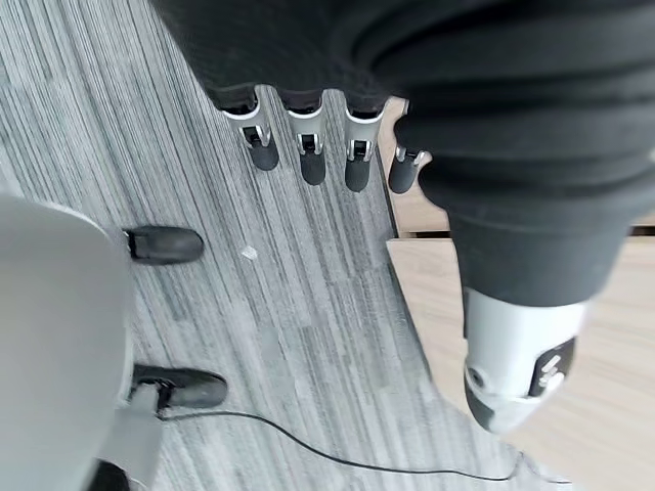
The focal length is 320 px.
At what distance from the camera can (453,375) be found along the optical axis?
0.717 meters

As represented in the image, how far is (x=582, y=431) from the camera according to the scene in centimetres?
47.1

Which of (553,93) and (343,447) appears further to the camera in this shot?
(343,447)

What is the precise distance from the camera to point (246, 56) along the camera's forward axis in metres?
0.069

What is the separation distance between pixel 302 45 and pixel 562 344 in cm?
8.2

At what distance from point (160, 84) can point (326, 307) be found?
0.509m

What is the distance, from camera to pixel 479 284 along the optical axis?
70mm

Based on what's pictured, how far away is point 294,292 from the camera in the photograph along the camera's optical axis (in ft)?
2.176

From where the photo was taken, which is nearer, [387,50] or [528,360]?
[387,50]

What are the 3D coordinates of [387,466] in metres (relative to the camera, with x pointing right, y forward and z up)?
(0.134, 0.802, -0.510)

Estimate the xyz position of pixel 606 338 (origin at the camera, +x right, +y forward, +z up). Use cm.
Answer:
(33.3, 39.0, -9.1)

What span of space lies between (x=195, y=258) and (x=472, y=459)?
0.924 m

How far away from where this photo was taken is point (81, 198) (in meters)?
0.515

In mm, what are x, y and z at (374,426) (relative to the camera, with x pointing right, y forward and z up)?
(97, 775, -395)

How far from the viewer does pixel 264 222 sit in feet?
2.053

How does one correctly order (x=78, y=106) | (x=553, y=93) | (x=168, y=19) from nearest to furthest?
(x=553, y=93), (x=168, y=19), (x=78, y=106)

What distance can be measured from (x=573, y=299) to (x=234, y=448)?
73.4 centimetres

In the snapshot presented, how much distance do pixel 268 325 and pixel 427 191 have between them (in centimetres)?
61.8

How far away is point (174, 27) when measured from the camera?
6.7cm

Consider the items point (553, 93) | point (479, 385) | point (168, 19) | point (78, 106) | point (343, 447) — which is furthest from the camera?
point (343, 447)

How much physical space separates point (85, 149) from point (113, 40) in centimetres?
18.1

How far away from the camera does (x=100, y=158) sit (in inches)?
20.44

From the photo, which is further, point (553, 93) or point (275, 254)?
point (275, 254)
